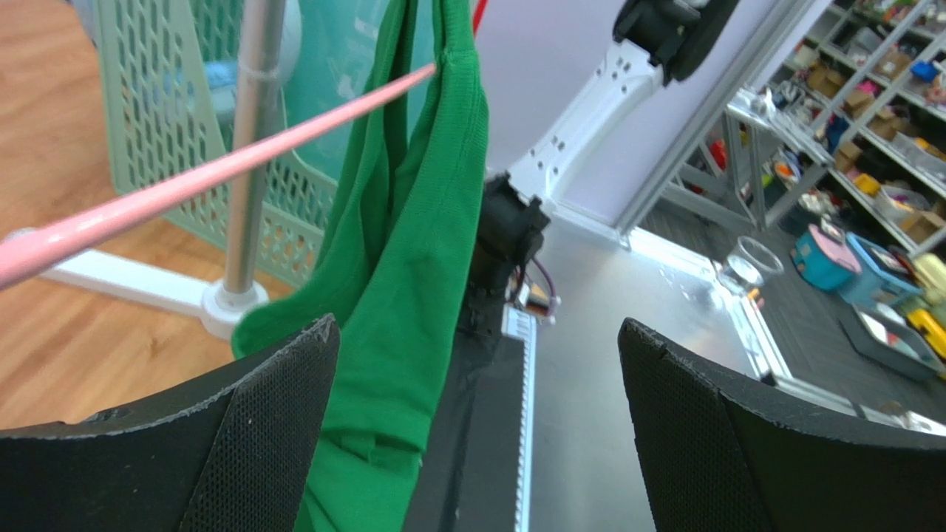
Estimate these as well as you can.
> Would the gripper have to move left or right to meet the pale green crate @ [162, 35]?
left
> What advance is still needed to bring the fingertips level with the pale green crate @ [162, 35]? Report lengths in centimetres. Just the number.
31
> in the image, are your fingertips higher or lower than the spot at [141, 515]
higher
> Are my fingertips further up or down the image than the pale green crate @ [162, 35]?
down
